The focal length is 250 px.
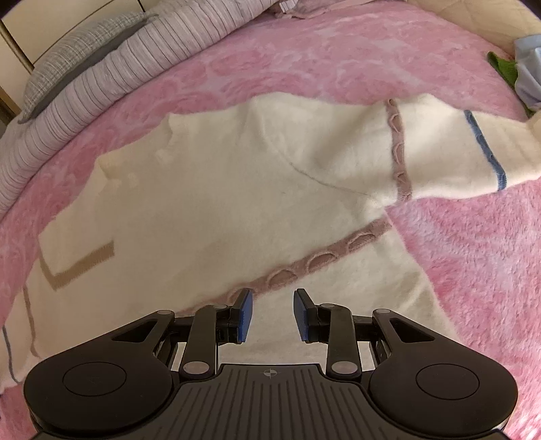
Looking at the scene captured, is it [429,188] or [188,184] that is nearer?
[429,188]

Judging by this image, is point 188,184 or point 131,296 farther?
point 188,184

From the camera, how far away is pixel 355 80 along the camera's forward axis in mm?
304

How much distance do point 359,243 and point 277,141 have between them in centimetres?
15.2

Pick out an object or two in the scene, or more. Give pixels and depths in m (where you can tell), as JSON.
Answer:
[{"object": "grey checked pillow", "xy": [71, 51]}, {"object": "pale blue garment", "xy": [527, 78]}, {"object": "striped lilac-grey duvet", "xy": [112, 74], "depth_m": 0.366}]

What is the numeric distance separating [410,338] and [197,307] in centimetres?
18.5

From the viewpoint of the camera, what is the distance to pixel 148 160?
31.8 cm

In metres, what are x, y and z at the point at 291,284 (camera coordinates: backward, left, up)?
(-0.205, -0.016, -0.042)

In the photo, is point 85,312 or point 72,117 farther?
point 72,117

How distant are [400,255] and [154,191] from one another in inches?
11.16

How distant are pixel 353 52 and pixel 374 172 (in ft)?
0.905

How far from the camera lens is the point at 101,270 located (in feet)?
0.830

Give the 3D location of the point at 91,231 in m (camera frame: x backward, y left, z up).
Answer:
(-0.292, 0.256, 0.004)

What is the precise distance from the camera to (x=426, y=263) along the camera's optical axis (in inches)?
7.31

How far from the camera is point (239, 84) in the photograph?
1.140ft

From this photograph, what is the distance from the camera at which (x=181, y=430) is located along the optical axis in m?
0.036

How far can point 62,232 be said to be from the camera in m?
0.309

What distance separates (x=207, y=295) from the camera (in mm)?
216
